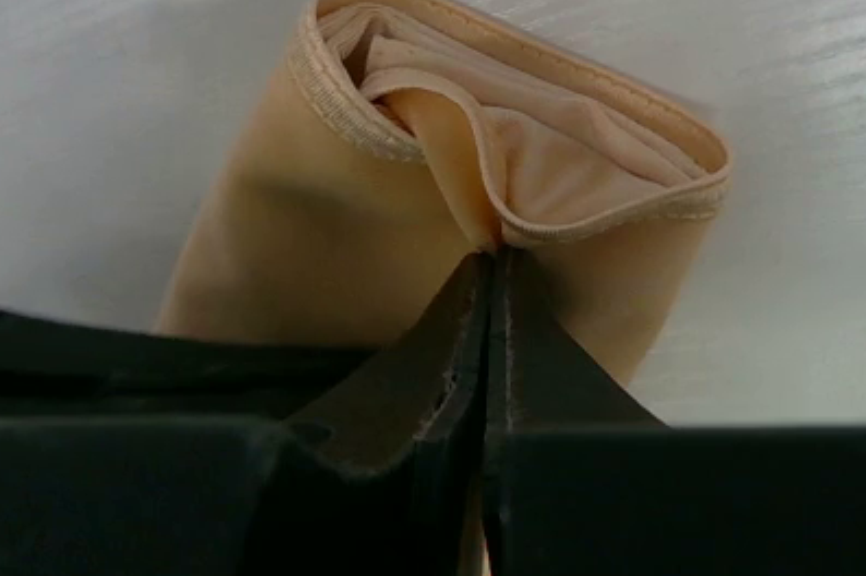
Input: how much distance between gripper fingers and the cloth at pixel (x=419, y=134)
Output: 3.1 cm
